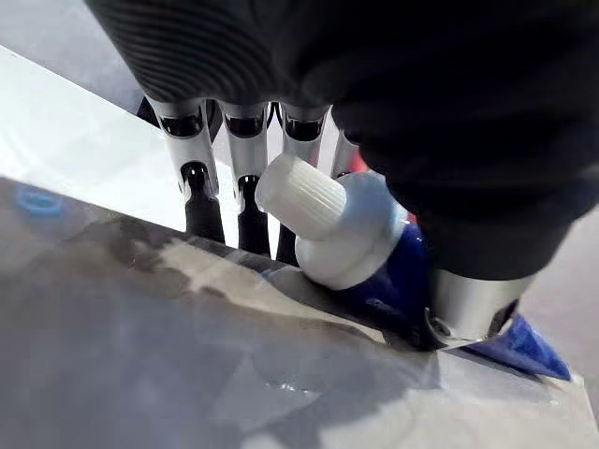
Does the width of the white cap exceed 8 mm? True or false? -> True.
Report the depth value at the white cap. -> 75 mm.
